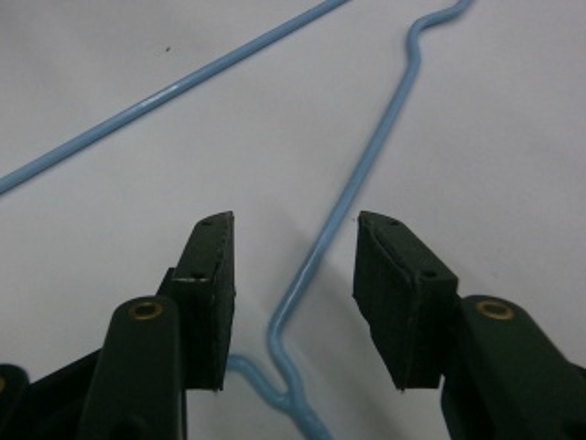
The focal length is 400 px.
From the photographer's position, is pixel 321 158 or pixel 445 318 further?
pixel 321 158

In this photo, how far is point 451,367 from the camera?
7.1cm

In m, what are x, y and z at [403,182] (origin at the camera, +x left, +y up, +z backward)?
(-0.039, 0.013, -0.143)

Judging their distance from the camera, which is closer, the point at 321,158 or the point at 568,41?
the point at 321,158

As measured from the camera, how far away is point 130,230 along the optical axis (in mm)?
130

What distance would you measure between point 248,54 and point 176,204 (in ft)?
0.243

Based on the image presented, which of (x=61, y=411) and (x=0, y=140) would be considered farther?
(x=0, y=140)

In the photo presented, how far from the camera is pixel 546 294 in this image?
0.421ft

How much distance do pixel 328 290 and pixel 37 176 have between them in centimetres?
11.0

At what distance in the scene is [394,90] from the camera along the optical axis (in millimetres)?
161

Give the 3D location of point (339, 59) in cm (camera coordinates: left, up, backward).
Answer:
(-1.9, 6.7, -16.7)

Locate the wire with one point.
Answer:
(370, 149)

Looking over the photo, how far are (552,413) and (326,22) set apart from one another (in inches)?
6.58

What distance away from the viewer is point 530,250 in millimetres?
134

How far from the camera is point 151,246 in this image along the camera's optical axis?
12.8 cm

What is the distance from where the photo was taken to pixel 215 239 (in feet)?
0.276

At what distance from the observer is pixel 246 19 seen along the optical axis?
0.175m

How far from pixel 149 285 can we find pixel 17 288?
4.2 cm
